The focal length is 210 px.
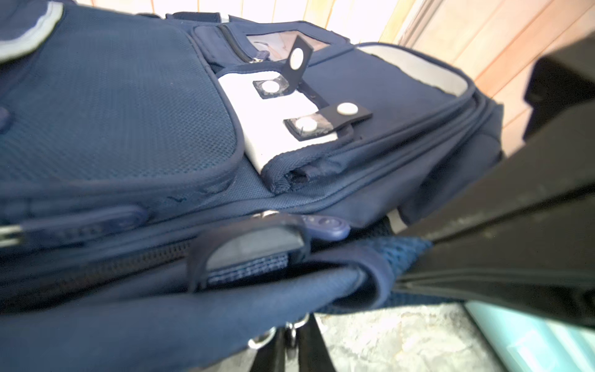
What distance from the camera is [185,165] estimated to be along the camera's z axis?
8.2 cm

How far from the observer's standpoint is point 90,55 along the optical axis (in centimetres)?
11.8

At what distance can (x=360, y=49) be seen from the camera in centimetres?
21.1

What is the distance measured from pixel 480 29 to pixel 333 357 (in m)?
0.703

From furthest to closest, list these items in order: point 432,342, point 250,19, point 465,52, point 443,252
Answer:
point 465,52, point 250,19, point 432,342, point 443,252

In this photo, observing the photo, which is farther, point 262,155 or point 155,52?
point 155,52

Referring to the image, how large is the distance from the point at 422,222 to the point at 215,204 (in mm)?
81

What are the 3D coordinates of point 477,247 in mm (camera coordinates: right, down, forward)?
(54, 15, 61)

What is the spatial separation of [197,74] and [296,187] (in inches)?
3.70

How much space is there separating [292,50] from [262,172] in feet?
0.323

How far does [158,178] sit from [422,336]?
0.712 feet

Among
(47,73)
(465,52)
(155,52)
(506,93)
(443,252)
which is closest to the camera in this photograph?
(443,252)

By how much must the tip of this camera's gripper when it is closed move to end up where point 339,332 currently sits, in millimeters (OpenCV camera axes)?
(36, 46, 59)

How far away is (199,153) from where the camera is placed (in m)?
0.087

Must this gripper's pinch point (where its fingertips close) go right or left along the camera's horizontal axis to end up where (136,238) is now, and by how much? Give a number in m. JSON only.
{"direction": "left", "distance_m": 0.057}

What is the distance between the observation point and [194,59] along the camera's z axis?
142 millimetres

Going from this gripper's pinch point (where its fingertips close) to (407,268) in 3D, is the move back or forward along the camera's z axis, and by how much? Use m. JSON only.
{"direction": "back", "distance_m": 0.023}

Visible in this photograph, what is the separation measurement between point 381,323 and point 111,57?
252mm

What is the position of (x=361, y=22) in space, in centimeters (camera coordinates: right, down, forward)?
(17.1, -38.8, 51.1)

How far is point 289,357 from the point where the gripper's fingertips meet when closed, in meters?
0.020

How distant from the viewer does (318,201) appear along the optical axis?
100 millimetres

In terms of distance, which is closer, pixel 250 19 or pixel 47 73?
pixel 47 73

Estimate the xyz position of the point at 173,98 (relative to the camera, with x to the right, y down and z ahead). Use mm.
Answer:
(-62, -45, 108)

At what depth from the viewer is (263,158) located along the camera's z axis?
100 millimetres

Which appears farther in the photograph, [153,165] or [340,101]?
[340,101]

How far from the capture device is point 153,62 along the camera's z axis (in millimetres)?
130

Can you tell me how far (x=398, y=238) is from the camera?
0.237ft
